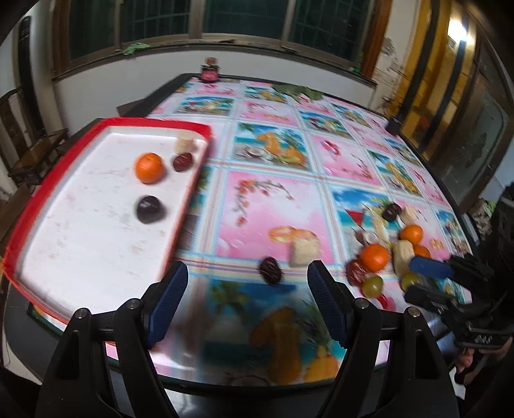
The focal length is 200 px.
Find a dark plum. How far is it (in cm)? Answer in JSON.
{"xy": [149, 209], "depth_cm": 17.5}
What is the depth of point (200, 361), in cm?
11.7
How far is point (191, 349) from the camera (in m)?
0.123
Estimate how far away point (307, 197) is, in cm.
24.9
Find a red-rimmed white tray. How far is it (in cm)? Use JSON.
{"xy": [96, 214], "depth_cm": 17.7}
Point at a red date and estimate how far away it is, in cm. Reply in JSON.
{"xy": [183, 161], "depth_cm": 23.4}
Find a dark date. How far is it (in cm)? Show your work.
Location: (271, 274)
Endpoints: (261, 275), (279, 266)
Apparent size = √((279 − 261)² + (275 − 266)²) = 20 px
Real size ≈ 1.7 cm
Distance from the camera = focal length × real size ÷ apparent size = 200 × 1.7 ÷ 20 = 17.0 cm
